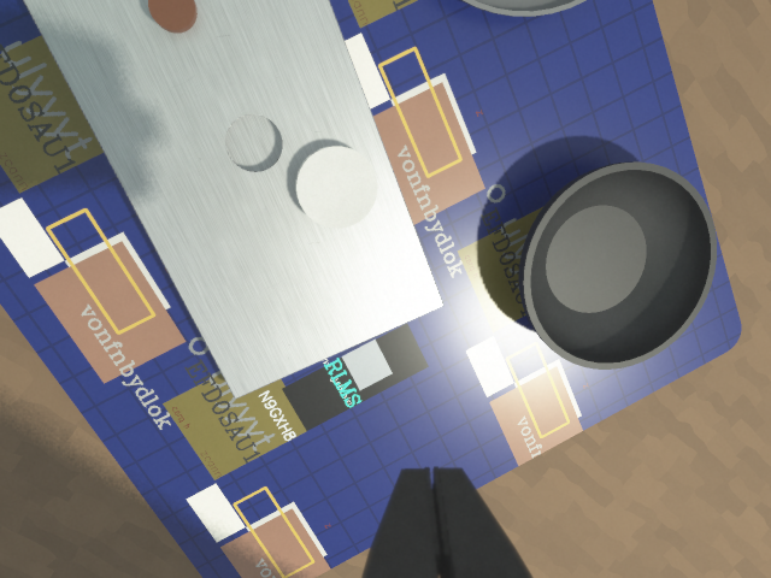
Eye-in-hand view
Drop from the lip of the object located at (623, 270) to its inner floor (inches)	0.9 inches
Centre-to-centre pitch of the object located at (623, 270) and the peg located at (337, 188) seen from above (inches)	5.6 inches
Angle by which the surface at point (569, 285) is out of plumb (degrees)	90 degrees
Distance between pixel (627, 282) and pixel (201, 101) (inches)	9.0 inches
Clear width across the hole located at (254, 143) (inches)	0.9 inches
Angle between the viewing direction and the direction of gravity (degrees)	19 degrees
